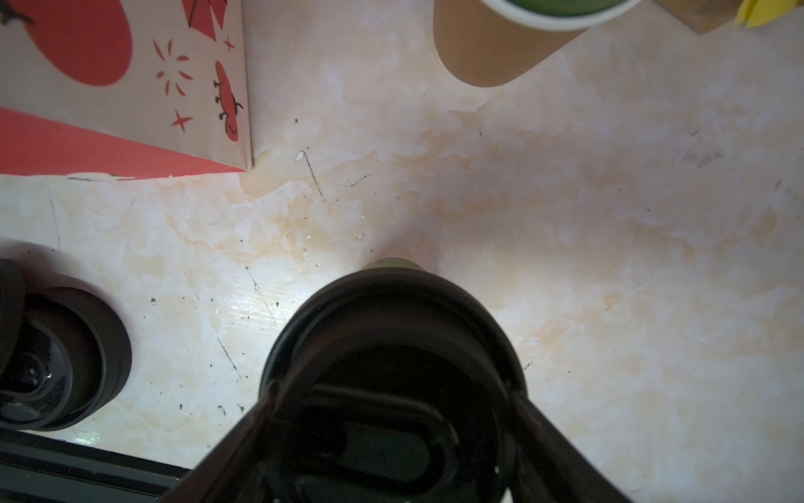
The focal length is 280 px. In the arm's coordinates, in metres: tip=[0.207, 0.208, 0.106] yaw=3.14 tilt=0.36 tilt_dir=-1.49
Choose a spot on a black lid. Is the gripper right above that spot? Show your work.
Black lid: pixel (392, 331)
Going straight down, the gripper lands at: (387, 399)
Gap right in the picture ≈ 0.002 m
Gap up in the picture ≈ 0.029 m
Picture right, in the arm's axes = (cos(yaw), sin(yaw)) = (cos(3.14), sin(3.14)) = (-1.000, 0.002)
Picture up, in the arm's axes = (-sin(yaw), cos(yaw)) = (-0.002, -1.000)
Move = gap right · picture right + gap up · picture up = 0.002 · (-1.000, 0.002) + 0.029 · (-0.002, -1.000) = (-0.002, -0.029) m
Target = tip + move = (0.207, 0.208) + (-0.002, -0.029) = (0.205, 0.179) m
Distance to move = √((-0.002)² + (-0.029)²) = 0.029 m
Lined up (within 0.02 m)? 0.029 ≥ 0.02, so no
